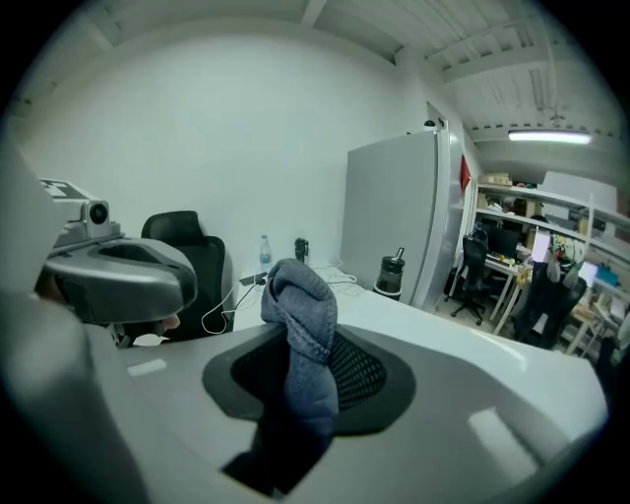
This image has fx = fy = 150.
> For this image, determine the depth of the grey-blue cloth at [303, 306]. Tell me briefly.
Approximately 3.5 in.
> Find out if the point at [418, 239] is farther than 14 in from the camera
Yes
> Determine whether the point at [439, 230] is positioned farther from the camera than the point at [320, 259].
No
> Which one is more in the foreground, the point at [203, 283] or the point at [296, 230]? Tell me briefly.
Closer: the point at [203, 283]
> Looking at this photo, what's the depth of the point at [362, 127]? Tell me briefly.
Estimated at 33.5 in.
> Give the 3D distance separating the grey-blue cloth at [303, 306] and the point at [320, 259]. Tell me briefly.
Estimated: 36.8 in.
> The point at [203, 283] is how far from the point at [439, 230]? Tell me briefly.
Approximately 42.8 in.
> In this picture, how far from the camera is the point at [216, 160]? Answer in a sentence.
I'd say 25.2 in.
